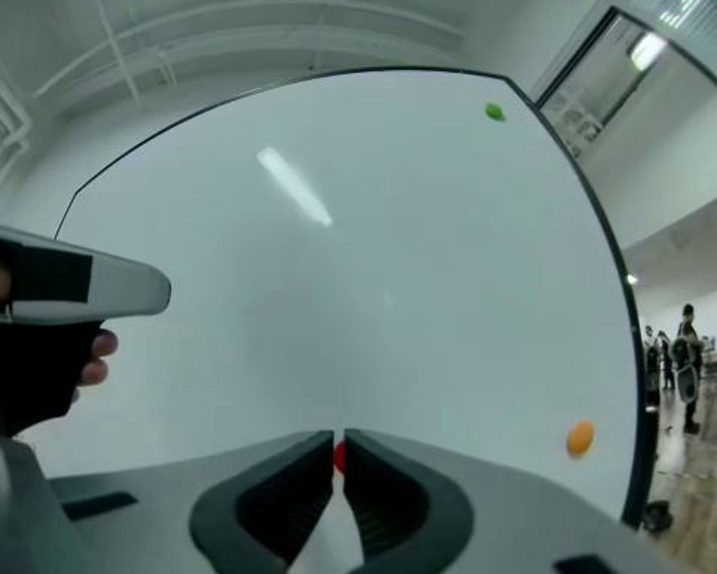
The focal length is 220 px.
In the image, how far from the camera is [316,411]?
0.150 metres

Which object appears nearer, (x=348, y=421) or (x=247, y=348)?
(x=348, y=421)

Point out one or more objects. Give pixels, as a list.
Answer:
- green magnet [496, 113]
- red magnet [336, 455]

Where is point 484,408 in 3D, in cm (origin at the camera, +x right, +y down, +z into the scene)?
(9.6, 8.7, 14.2)

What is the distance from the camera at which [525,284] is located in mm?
174

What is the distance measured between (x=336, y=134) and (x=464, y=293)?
23.9cm

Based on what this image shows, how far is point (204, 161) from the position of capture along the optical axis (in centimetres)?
27.1

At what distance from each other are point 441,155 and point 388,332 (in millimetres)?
205

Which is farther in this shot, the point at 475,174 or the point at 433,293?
the point at 475,174

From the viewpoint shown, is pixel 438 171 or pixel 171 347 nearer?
pixel 171 347

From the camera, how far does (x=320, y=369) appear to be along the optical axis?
0.161 m

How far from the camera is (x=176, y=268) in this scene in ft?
0.675

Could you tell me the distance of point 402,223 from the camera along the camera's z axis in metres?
0.202

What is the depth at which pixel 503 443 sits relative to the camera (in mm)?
131

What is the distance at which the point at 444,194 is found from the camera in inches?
8.32

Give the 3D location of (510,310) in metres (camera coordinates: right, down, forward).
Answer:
(0.126, 0.016, 0.167)

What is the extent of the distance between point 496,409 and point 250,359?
199mm

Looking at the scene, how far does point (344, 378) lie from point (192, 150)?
1.364 feet
